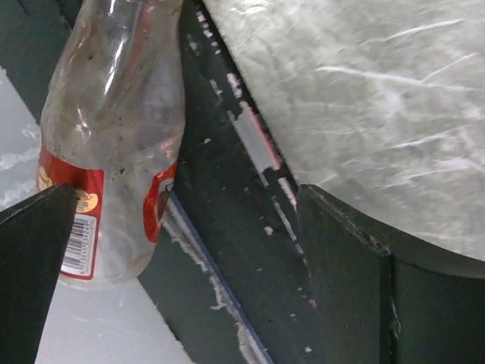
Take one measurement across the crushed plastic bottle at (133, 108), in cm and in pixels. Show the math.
Actual size ≈ 5.5 cm
Edge pixels: (48, 91), (183, 118)
Size in pixels = sqrt((183 - 48)^2 + (118 - 91)^2) = 138 px
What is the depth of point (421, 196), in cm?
16.4
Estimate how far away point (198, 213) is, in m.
0.212
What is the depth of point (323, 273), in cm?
11.6
